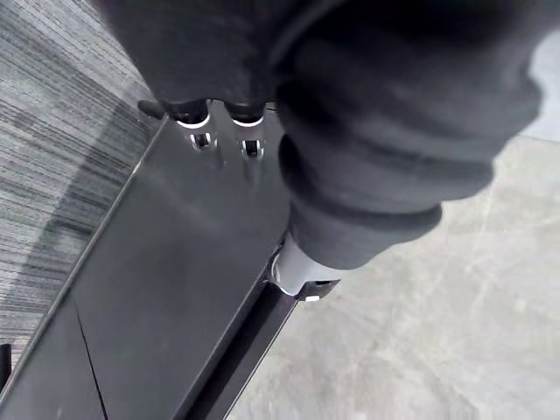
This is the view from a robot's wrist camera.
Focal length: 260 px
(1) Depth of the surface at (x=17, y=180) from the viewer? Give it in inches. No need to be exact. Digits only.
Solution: 19
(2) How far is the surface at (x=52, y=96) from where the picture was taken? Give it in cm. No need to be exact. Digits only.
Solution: 48
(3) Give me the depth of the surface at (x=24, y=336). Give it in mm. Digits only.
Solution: 616
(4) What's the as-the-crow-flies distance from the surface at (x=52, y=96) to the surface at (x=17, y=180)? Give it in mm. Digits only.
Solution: 172
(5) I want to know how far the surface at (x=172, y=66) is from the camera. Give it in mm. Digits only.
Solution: 72
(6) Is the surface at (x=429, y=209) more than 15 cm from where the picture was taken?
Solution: No
